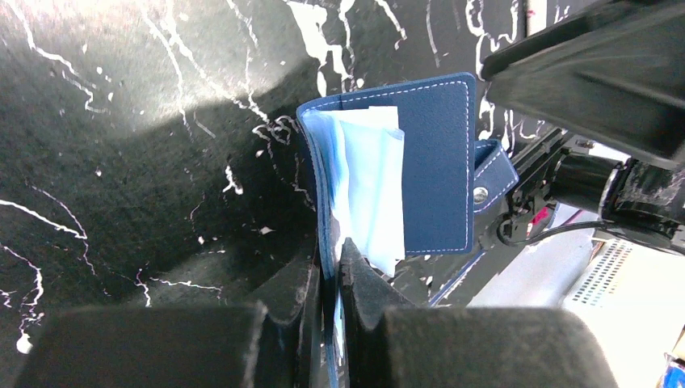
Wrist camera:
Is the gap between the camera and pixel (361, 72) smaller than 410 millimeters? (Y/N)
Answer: Y
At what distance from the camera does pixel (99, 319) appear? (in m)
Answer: 0.033 meters
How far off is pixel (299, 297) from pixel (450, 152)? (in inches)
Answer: 4.4 inches
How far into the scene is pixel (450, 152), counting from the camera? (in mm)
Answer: 162 millimeters
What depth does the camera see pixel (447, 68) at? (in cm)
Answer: 24.4 centimeters
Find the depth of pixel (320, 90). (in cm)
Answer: 18.4 centimeters
